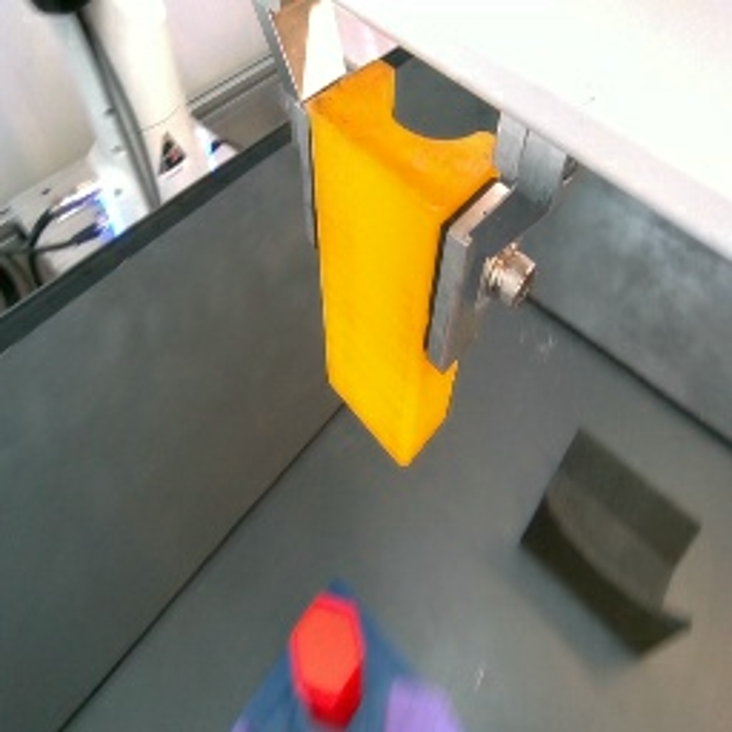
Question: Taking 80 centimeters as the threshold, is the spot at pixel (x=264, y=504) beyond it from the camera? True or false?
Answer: False

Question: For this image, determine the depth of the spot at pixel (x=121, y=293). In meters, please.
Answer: Roughly 0.378 meters.

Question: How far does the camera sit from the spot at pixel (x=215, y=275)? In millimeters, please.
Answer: The depth is 422 millimeters.

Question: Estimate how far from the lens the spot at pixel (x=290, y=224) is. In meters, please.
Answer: The spot at pixel (x=290, y=224) sits about 0.464 meters away.

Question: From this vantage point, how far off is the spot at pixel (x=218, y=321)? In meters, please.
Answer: Its depth is about 0.424 meters.

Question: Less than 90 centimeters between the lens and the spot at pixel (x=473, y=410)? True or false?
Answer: True

